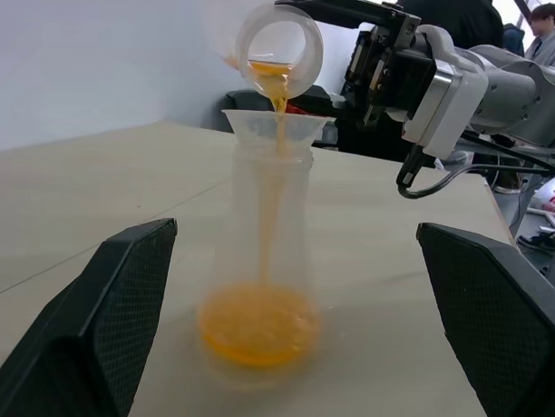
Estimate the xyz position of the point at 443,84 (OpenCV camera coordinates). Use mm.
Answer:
(94, -70, 202)

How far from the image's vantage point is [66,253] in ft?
1.04

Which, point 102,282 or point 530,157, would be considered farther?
point 530,157

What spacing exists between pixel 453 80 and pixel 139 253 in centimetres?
19.8

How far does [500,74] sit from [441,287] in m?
0.22

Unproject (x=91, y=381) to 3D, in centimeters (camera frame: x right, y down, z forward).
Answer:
(-3.2, 2.9, 5.9)

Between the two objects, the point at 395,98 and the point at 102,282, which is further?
the point at 395,98

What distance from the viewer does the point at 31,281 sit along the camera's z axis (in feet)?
0.91

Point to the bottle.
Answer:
[260, 218]

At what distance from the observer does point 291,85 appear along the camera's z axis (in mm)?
200

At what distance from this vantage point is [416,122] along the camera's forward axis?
0.22 meters

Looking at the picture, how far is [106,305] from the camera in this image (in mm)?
61

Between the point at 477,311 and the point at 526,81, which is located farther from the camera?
the point at 526,81

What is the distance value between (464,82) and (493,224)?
374mm

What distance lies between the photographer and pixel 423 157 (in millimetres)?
238

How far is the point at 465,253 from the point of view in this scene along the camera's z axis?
0.259ft

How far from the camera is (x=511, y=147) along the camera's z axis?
0.29 meters

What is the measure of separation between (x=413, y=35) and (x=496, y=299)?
19.3cm
